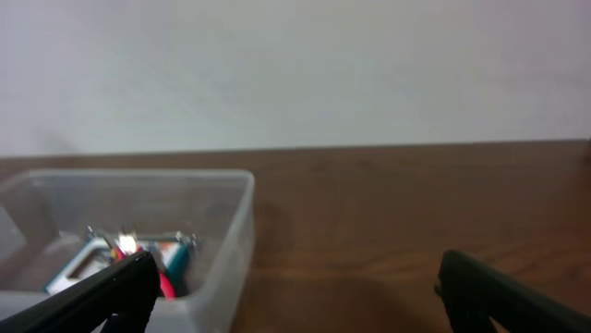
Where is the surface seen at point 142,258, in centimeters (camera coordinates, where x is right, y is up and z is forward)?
(-4.4, -2.8, 8.8)

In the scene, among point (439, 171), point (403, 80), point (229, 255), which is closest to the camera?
point (229, 255)

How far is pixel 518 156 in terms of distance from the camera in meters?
0.55

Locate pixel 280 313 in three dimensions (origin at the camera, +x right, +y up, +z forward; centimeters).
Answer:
(-1.2, -14.7, 29.8)

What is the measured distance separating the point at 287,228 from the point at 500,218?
0.29 m

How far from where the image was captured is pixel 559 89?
558 mm

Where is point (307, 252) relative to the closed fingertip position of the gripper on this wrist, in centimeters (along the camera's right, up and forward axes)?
(1.9, -7.2, 27.5)

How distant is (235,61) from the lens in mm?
561

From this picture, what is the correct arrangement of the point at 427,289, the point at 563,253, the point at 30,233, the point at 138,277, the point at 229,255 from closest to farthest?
the point at 138,277
the point at 229,255
the point at 427,289
the point at 563,253
the point at 30,233

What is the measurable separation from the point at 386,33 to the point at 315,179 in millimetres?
287

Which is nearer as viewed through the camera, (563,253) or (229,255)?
(229,255)

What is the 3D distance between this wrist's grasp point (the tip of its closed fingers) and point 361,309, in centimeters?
23.9

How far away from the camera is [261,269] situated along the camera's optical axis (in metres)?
0.35

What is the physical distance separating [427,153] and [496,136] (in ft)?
0.53

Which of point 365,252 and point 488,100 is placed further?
point 488,100

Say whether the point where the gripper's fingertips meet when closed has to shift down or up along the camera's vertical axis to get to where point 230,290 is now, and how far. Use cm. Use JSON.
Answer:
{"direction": "down", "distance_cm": 8.4}

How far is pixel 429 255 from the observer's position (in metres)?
0.35

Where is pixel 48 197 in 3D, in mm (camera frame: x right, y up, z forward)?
(-324, -43, 393)

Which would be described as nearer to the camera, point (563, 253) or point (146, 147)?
point (563, 253)

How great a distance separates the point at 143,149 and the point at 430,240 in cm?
59.3

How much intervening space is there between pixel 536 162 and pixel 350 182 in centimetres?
33.8

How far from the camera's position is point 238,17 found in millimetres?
526

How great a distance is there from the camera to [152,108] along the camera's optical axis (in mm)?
614

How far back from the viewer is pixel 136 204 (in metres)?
0.39

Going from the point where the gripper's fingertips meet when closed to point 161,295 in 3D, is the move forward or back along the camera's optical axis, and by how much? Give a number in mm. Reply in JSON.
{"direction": "forward", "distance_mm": 191}

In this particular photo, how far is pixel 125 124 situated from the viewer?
63.3cm

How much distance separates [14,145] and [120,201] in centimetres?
50.4
